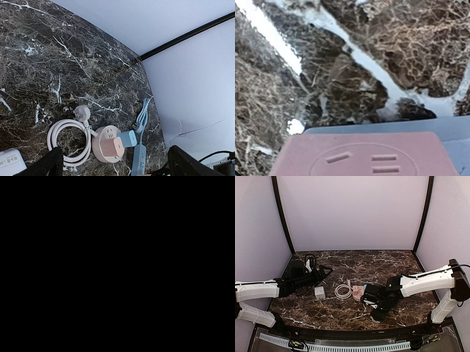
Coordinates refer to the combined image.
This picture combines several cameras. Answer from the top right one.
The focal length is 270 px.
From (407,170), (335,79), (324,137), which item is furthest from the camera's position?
(335,79)

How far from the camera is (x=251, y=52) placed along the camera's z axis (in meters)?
0.114

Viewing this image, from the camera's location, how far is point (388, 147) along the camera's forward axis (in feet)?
0.295

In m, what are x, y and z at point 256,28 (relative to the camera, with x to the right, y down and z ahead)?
(-0.042, -0.026, 0.111)

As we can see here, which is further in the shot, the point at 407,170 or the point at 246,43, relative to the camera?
the point at 246,43

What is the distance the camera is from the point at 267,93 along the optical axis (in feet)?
0.398

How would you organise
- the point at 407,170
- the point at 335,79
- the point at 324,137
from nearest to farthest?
the point at 407,170 < the point at 324,137 < the point at 335,79

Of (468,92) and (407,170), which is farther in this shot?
(468,92)

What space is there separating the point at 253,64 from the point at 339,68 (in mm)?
40

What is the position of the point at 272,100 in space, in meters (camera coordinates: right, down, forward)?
(-0.038, 0.006, 0.123)

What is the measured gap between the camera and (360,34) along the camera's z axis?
0.111 metres

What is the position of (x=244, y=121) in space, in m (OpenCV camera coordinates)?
(-0.055, 0.017, 0.127)

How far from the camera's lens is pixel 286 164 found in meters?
0.082

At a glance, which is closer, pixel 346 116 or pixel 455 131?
pixel 455 131

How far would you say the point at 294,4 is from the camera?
10.7 centimetres

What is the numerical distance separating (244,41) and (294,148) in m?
0.055

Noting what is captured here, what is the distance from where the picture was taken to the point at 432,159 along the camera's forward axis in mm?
81

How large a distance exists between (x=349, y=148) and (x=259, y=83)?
5.6 centimetres

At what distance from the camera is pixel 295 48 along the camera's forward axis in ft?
0.373

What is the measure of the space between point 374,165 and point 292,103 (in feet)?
0.189

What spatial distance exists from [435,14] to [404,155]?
0.202 feet

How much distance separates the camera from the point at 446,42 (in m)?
0.111
